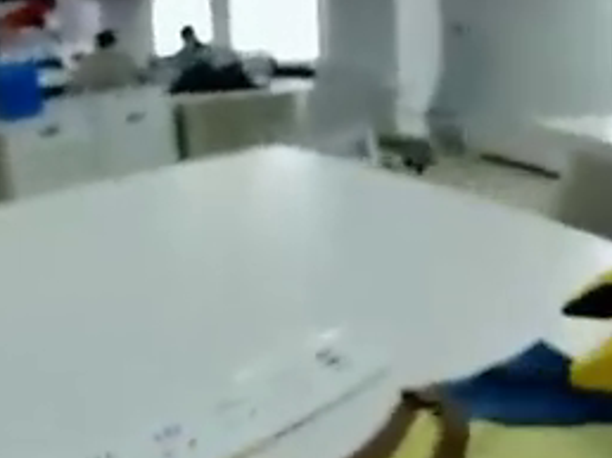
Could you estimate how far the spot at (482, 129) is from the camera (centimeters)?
Estimated at 451.6 centimeters.
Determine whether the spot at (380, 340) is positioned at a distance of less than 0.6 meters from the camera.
yes
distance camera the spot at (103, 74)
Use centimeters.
I'd estimate 382.6 centimeters.
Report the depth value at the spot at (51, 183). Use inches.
Maybe 73.6 inches.
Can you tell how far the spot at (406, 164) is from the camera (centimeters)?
Looks like 338.9 centimeters.
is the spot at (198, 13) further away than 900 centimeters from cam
no
